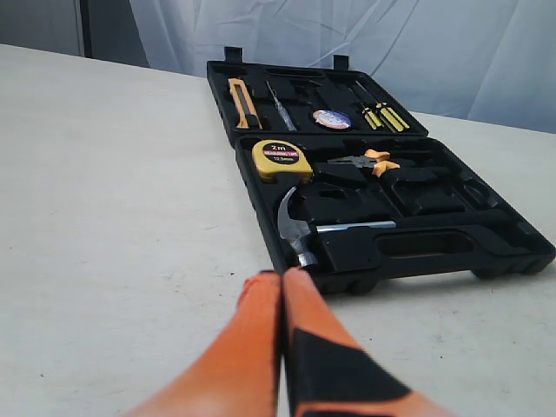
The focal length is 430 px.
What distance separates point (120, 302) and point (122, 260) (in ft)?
0.14

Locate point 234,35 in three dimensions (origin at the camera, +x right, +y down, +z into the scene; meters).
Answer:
(-0.069, -0.245, 0.687)

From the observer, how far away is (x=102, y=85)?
57.4cm

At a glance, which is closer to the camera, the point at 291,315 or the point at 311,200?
the point at 291,315

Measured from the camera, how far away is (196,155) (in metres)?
0.48

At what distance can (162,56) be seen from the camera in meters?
0.71

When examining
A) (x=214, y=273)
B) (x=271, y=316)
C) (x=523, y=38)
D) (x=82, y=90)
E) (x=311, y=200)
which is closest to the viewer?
(x=271, y=316)

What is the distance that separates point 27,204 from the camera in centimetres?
37.0

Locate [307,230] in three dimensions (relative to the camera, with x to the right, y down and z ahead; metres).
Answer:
(0.025, 0.035, 0.355)

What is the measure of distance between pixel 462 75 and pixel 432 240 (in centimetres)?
44.1

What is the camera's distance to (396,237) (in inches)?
14.42

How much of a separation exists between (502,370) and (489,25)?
0.55m

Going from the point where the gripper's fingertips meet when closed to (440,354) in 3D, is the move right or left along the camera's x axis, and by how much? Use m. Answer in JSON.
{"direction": "right", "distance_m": 0.117}

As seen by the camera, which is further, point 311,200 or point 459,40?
point 459,40

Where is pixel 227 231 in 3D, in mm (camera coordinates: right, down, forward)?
(-45, 38, 383)

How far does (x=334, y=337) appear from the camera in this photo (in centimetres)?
8.1

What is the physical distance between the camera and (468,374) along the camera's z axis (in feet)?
1.00

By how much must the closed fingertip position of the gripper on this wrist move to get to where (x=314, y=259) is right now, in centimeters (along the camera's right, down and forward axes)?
(2.7, 2.2, 20.9)

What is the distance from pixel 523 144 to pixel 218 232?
0.52 m

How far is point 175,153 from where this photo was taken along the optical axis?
1.546 feet

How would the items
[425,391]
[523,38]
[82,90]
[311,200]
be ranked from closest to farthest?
[425,391]
[311,200]
[82,90]
[523,38]

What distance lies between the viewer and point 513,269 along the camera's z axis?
38.0cm

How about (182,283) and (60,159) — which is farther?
(60,159)

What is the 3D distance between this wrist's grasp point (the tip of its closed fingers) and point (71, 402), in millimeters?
195

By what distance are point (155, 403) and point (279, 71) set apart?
2.046 ft

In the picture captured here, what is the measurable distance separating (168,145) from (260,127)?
107 mm

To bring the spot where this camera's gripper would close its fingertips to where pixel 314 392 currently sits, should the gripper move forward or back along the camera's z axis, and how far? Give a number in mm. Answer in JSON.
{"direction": "back", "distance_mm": 57}
